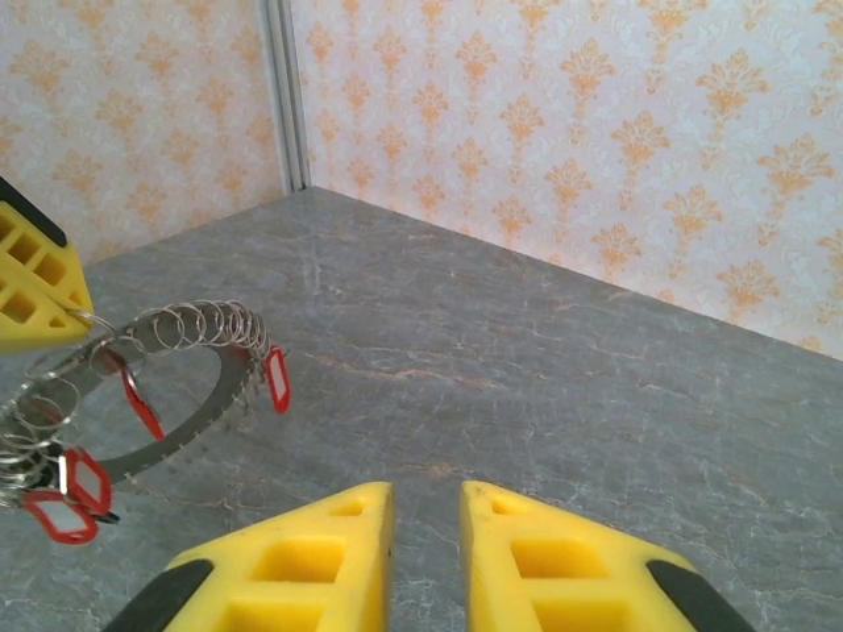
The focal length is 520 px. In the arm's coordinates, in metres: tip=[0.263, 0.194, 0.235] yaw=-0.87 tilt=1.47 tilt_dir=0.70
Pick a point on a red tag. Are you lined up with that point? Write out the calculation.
Red tag: pixel (66, 520)
Where the gripper would land if lowered straight down: below the image
Offset right in the image ≈ -0.178 m
Offset up in the image ≈ 0.096 m
Image right, in the arm's axes = (cos(yaw), sin(yaw)) = (cos(-0.87), sin(-0.87)) = (0.645, -0.764)
Image up, in the arm's axes = (-sin(yaw), cos(yaw)) = (0.764, 0.645)
Move = offset right × image right + offset up × image up = -0.178 × (0.645, -0.764) + 0.096 × (0.764, 0.645) = (-0.041, 0.198) m
Goal = tip + move = (0.263, 0.194) + (-0.041, 0.198) = (0.222, 0.392) m
Distance to move = √((-0.041)² + 0.198²) = 0.202 m
Lined up (within 0.02 m)? 0.202 ≥ 0.02, so no
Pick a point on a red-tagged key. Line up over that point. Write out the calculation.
Red-tagged key: pixel (88, 486)
Where the gripper would land if lowered straight down: below the image
Offset right in the image ≈ -0.165 m
Offset up in the image ≈ 0.104 m
Image right, in the arm's axes = (cos(yaw), sin(yaw)) = (cos(-0.87), sin(-0.87)) = (0.645, -0.764)
Image up, in the arm's axes = (-sin(yaw), cos(yaw)) = (0.764, 0.645)
Move = offset right × image right + offset up × image up = -0.165 × (0.645, -0.764) + 0.104 × (0.764, 0.645) = (-0.027, 0.193) m
Goal = tip + move = (0.263, 0.194) + (-0.027, 0.193) = (0.236, 0.387) m
Distance to move = √((-0.027)² + 0.193²) = 0.195 m
Lined up before the move (within 0.02 m)? 0.195 ≥ 0.02, so no
